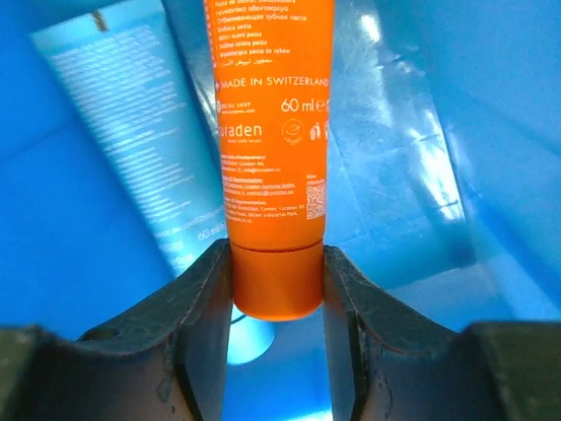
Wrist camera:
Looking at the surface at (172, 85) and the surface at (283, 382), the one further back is the surface at (283, 382).
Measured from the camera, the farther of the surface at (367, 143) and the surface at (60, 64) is the surface at (367, 143).
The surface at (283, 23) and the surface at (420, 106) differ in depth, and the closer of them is the surface at (283, 23).
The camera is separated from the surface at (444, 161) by 182 millimetres.
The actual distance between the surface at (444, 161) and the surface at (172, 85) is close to 113 millimetres.
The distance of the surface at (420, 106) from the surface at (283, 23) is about 83 millimetres.
